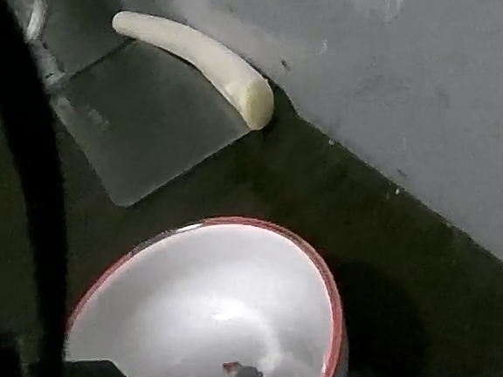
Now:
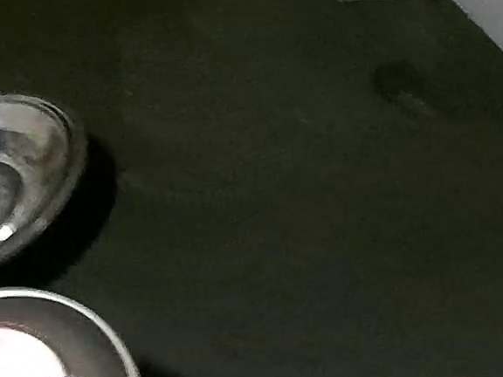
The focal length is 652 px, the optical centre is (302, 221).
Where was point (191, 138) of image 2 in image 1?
out of view
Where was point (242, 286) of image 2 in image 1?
out of view
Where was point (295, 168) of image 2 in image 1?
out of view
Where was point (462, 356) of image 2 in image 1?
out of view
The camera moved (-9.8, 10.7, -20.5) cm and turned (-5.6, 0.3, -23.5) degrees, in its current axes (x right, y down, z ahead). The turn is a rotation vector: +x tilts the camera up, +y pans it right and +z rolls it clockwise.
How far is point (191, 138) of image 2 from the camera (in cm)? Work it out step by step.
Same point in image 1: out of view, so can't triangulate
Depth ≈ 38.1 cm
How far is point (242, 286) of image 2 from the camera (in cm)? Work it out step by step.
Same point in image 1: out of view, so can't triangulate
Depth ≈ 29.9 cm
